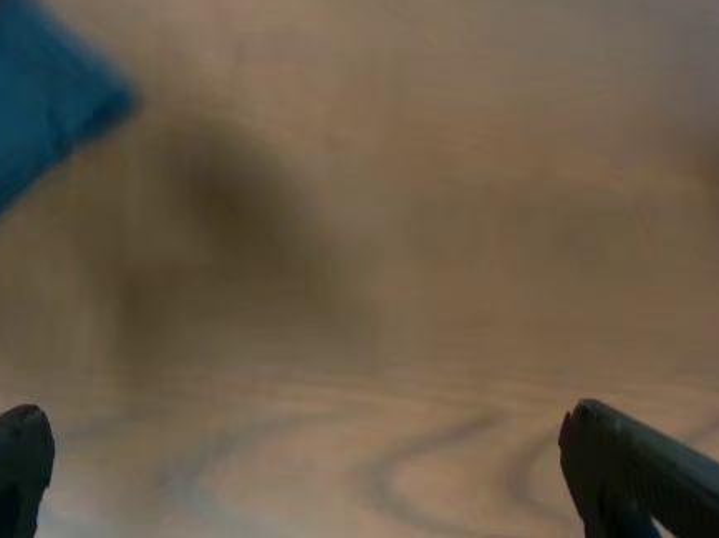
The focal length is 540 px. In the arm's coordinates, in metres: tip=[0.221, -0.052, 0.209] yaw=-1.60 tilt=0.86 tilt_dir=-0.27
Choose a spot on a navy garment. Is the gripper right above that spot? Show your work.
Navy garment: pixel (12, 96)
Where the gripper would land: (194, 443)
Error right in the image ≈ -0.114 m
Error up in the image ≈ 0.168 m
Image right, in the arm's axes = (cos(yaw), sin(yaw)) = (cos(-1.60), sin(-1.60)) = (-0.029, -1.000)
Image up, in the arm's axes = (-sin(yaw), cos(yaw)) = (1.000, -0.029)
Move = error right * image right + error up * image up = -0.114 * (-0.029, -1.000) + 0.168 * (1.000, -0.029) = (0.171, 0.109) m
Goal = tip + move = (0.221, -0.052) + (0.171, 0.109) = (0.392, 0.057) m
Length of the move = sqrt(0.171^2 + 0.109^2) = 0.203 m
Lined up (within 0.02 m)? 0.203 >= 0.02, so no
